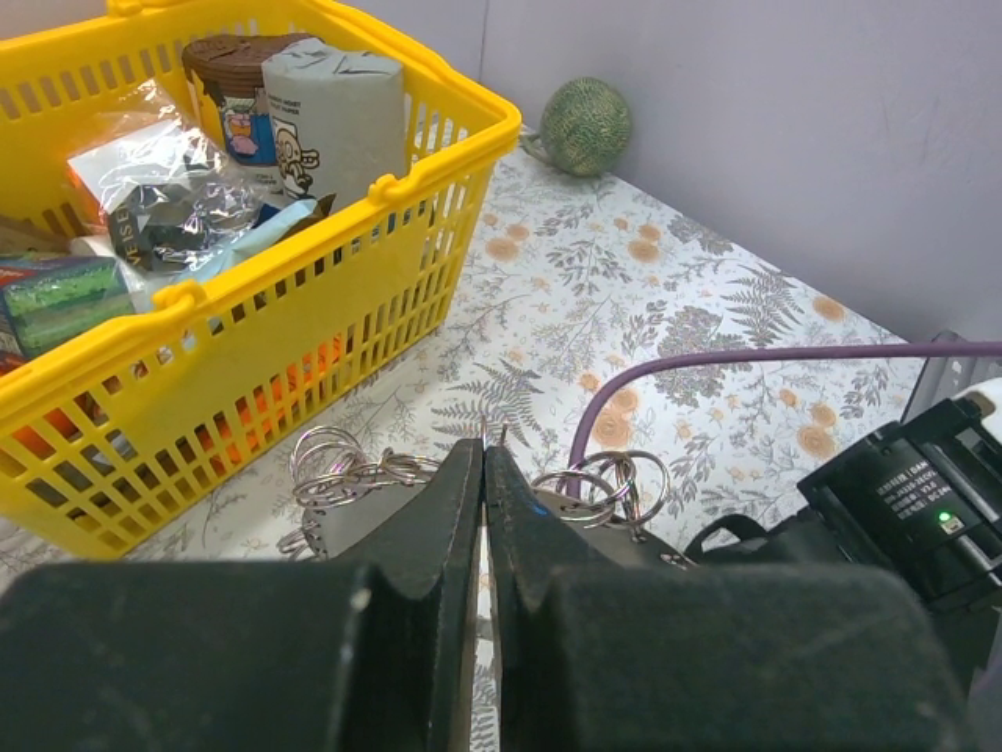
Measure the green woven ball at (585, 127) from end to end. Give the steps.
True size ≈ 11.2 cm
Edge pixels: (547, 108), (626, 147)
Apparent size = √((626 − 547)² + (147 − 108)²) = 88 px
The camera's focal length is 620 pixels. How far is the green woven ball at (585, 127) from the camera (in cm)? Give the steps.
Distance = focal length × true size / apparent size = 620 × 11.2 / 88 = 78.9 cm
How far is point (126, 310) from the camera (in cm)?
43.5
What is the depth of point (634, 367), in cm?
63.5
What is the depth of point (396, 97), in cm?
49.8
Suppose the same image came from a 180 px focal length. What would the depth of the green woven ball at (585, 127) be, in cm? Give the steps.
Distance = focal length × true size / apparent size = 180 × 11.2 / 88 = 22.9 cm
